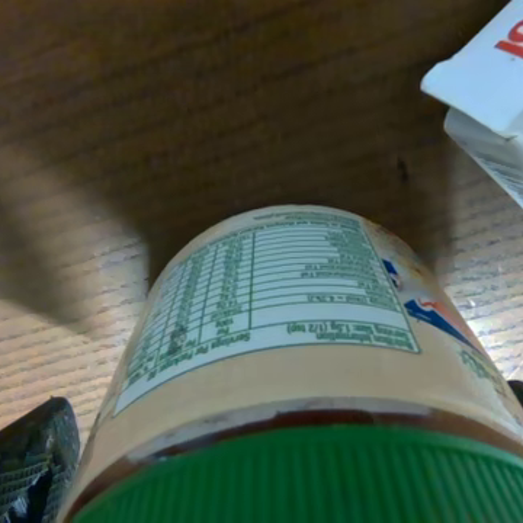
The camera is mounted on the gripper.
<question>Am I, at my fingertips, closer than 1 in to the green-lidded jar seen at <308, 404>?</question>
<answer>Nope</answer>
